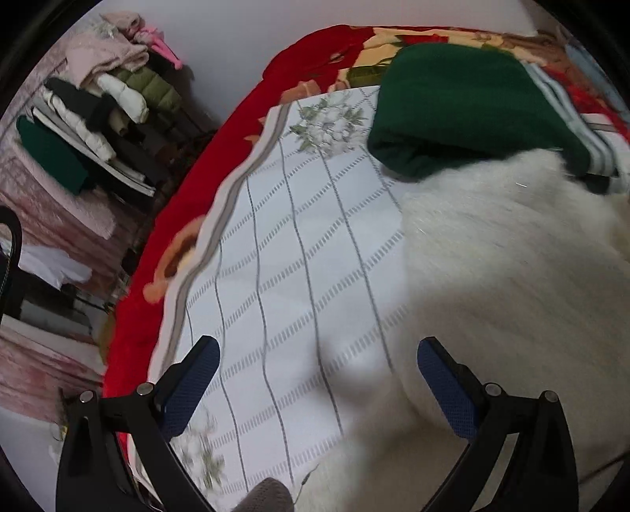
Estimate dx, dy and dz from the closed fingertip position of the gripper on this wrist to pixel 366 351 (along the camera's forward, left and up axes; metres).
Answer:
(0.062, -0.042, -0.040)

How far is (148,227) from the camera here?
1166 millimetres

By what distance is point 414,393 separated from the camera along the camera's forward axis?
0.519ft

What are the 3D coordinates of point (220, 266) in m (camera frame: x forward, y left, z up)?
(0.292, 0.125, -0.003)

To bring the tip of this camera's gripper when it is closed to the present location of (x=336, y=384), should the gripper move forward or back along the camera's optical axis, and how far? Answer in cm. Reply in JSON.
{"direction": "forward", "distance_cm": 5.9}

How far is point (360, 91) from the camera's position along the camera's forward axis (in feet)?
1.117

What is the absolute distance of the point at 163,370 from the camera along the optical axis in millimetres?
261

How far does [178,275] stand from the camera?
0.989 feet

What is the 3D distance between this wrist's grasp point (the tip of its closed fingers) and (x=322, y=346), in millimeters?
87

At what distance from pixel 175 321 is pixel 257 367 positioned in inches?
5.84

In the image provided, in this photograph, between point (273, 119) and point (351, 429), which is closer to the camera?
point (351, 429)

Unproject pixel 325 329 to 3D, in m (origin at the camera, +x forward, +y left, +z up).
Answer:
(0.213, -0.007, -0.060)

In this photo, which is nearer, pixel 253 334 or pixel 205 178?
pixel 253 334

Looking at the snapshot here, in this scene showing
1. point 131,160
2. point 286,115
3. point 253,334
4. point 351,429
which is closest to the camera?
point 351,429

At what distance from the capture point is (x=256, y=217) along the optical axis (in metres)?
0.304

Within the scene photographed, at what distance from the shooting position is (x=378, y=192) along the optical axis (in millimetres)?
251

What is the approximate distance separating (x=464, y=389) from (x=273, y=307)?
203 millimetres

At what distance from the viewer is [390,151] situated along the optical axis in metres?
0.216

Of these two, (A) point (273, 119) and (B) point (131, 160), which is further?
(B) point (131, 160)

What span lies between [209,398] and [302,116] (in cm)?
44.7

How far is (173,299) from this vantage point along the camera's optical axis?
286 millimetres

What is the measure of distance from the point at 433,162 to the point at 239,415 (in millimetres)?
329

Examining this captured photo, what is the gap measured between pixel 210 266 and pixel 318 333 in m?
0.177

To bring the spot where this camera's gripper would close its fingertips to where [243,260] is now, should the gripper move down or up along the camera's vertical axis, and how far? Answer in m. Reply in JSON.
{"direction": "up", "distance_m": 0.039}

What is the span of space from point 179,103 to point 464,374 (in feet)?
4.608

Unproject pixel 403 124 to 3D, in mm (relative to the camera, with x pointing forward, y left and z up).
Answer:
(192, -82, 134)

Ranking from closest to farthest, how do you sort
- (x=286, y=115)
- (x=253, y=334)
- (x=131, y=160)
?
(x=253, y=334) < (x=286, y=115) < (x=131, y=160)
